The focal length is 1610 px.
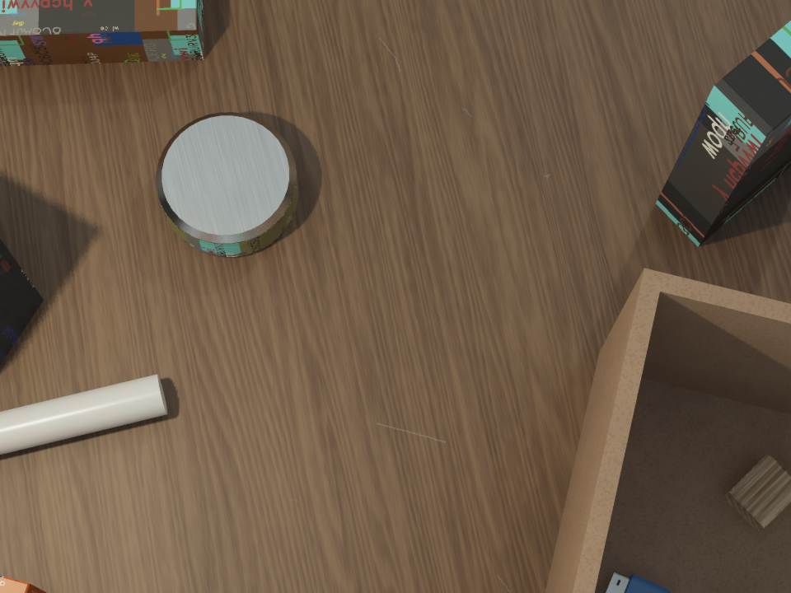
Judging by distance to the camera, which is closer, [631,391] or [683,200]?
[631,391]

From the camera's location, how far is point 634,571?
0.936 meters

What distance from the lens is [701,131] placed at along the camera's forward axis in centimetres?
87.9

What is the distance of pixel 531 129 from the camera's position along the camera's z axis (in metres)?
1.017

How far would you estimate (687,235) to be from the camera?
0.996 meters

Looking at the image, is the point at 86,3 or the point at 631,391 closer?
the point at 631,391

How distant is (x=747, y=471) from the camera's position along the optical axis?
0.953 meters

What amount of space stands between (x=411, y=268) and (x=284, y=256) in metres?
0.079

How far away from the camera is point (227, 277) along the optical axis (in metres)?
0.987

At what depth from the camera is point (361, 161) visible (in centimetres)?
101.0

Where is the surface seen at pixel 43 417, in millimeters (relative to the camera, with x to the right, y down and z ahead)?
(-205, 70, 935)

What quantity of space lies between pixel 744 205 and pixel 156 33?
1.244ft

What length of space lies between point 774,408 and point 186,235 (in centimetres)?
36.7

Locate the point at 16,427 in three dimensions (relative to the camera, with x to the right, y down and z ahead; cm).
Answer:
(-22.0, 7.6, 93.3)

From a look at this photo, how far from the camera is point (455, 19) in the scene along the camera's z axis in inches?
40.86

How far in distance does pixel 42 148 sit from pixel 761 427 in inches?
18.72

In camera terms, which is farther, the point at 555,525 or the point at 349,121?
the point at 349,121
